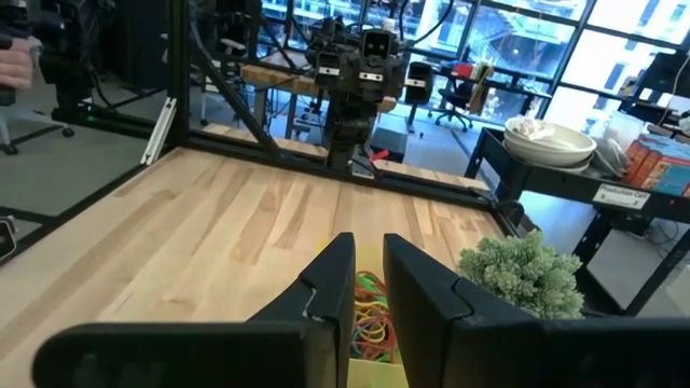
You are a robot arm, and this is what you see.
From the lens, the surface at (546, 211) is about 269.6 centimeters away.
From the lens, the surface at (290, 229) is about 59.0 centimeters away.
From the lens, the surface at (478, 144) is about 158.1 centimeters away.
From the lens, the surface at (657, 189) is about 124.9 centimeters away.
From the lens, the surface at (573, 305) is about 37.7 centimeters away.
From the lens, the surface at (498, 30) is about 439.1 centimeters away.
